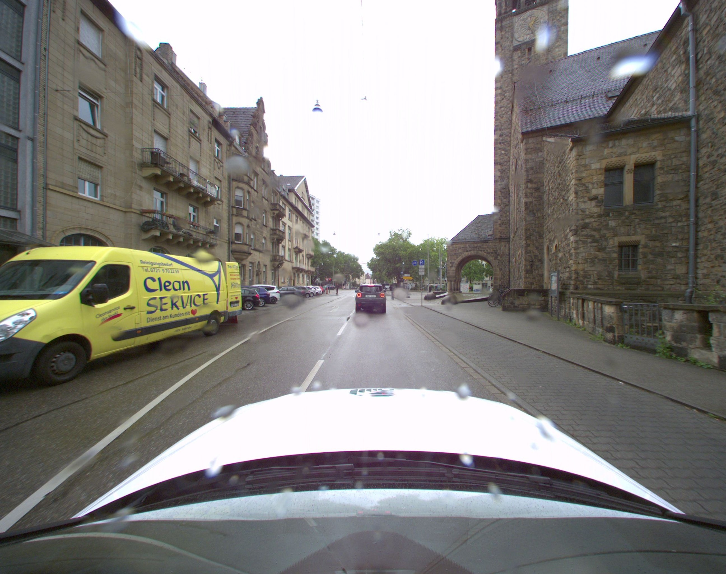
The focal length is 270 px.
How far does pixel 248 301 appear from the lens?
17.1 meters

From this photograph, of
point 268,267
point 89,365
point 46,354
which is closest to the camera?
point 46,354

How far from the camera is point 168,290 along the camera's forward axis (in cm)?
682

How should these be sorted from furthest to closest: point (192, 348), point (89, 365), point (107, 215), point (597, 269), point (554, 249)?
point (107, 215), point (554, 249), point (597, 269), point (192, 348), point (89, 365)

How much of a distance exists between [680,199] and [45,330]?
16.5 meters

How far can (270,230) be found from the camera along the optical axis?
125 feet

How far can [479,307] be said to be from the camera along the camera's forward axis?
685 inches

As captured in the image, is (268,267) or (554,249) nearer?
(554,249)

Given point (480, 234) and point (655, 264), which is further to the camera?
point (480, 234)

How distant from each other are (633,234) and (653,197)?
141 centimetres

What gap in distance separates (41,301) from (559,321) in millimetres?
14141

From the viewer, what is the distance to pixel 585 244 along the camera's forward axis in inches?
397

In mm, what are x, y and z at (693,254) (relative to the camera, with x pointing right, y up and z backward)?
(10516, 981, -8770)

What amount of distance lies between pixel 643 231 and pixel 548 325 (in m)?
4.62

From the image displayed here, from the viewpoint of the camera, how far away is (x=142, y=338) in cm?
603

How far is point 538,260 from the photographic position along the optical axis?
645 inches

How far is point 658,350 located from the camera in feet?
18.1

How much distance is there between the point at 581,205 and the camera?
33.4ft

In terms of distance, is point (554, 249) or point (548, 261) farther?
point (548, 261)

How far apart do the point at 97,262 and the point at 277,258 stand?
34.3m

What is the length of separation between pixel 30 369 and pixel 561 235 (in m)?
16.2

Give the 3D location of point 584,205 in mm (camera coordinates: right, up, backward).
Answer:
(8059, 2948, -10132)

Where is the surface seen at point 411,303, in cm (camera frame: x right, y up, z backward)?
(374, -159, -2344)
